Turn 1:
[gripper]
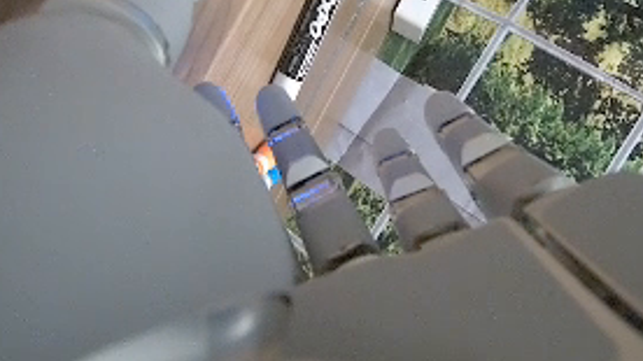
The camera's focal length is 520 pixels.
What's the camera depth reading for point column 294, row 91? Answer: 32.9 cm
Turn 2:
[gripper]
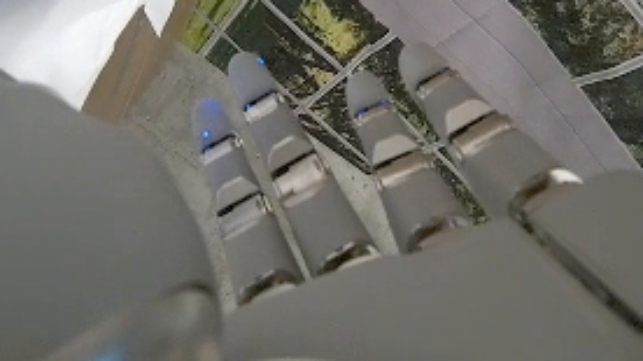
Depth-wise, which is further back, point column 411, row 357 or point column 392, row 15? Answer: Point column 392, row 15
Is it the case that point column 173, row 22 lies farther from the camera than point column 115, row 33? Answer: Yes
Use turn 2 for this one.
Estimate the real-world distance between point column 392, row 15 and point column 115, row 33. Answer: 48.2 cm
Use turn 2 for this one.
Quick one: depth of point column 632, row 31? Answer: 59.6 cm
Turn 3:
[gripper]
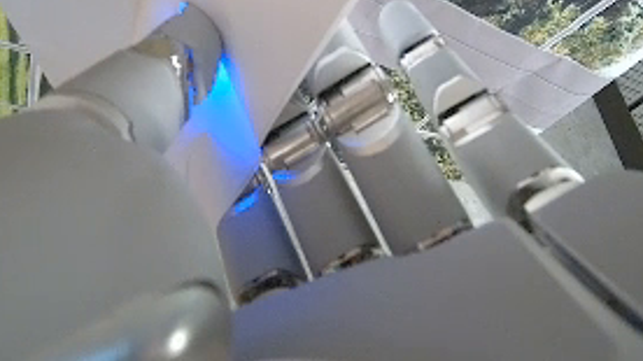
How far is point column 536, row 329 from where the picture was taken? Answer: 6.5 cm
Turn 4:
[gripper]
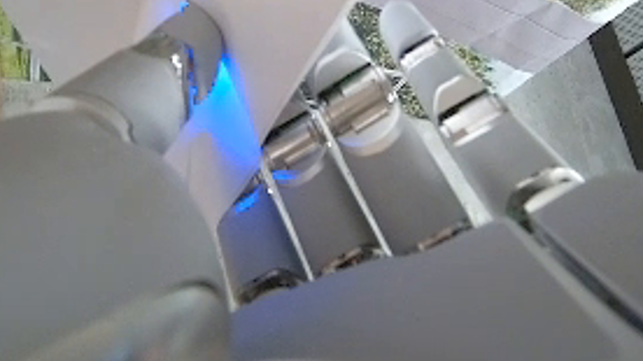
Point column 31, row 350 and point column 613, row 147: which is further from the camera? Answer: Point column 613, row 147
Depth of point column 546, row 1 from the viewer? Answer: 69.8 cm
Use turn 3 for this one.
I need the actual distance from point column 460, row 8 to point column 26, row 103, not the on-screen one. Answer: 60.1 cm
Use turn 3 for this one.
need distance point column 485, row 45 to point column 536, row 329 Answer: 66.4 cm
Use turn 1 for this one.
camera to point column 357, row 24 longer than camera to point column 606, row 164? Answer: No
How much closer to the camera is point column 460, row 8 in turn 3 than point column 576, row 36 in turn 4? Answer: 14.0 cm
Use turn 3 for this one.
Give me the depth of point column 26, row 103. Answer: 70.9 cm
